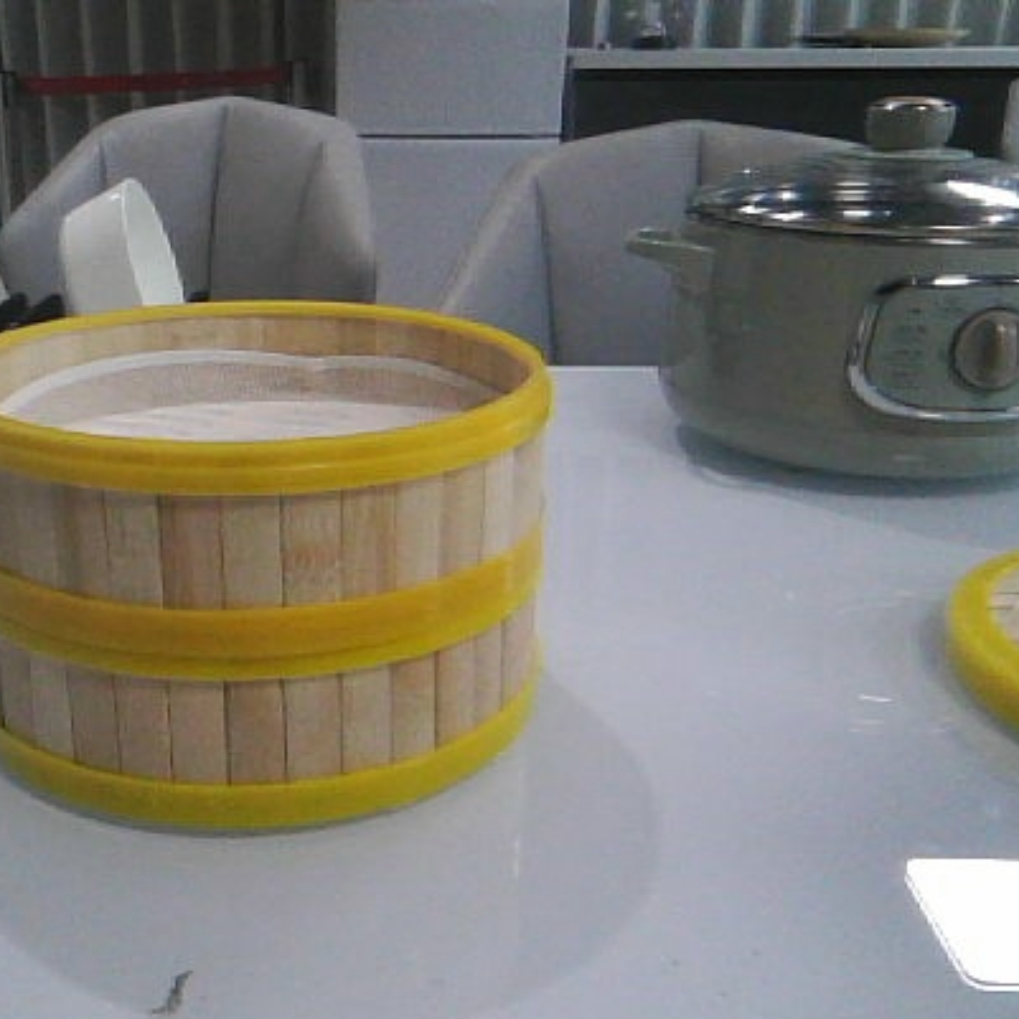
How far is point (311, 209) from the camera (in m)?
1.502
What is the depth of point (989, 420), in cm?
64.2
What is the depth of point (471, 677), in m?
0.417
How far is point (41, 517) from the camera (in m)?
0.377
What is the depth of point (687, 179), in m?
1.113
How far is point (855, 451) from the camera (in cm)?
66.6
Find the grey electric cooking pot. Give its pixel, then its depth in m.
(801, 354), 0.665 m
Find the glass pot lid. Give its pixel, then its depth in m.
(911, 174), 0.697 m
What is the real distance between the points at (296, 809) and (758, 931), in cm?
14.3
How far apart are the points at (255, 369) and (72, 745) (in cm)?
22.0
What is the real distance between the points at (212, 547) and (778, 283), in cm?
43.5
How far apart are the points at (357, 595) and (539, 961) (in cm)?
11.8
